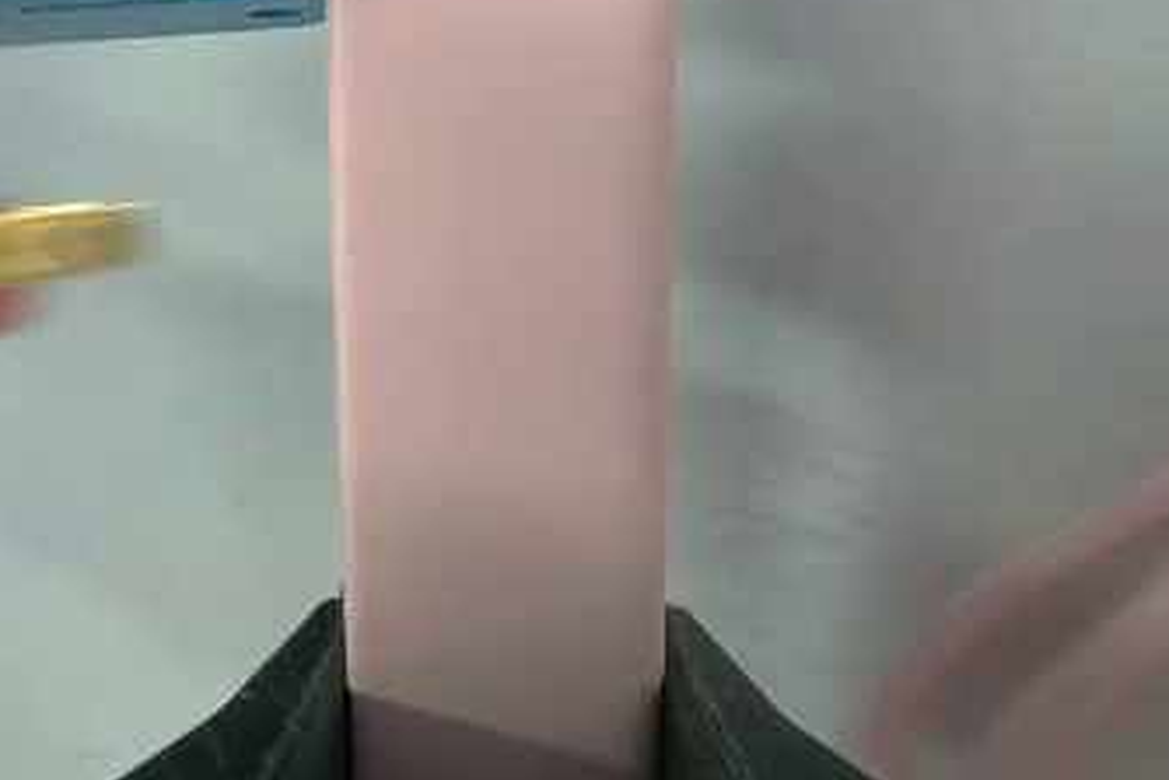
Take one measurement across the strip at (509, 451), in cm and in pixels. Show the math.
Physical size ≈ 2.6 cm
Endpoints: (344, 451), (666, 451)
Size in pixels = 666 - 344 = 322 px
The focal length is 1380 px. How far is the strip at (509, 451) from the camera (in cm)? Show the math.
Distance = focal length * physical size / size in pixels = 1380 * 2.6 / 322 = 11.1 cm
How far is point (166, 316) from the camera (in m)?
0.285
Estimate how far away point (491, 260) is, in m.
0.107
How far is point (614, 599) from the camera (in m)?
0.113
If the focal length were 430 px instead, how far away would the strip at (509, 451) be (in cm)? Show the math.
Distance = focal length * physical size / size in pixels = 430 * 2.6 / 322 = 3.5 cm
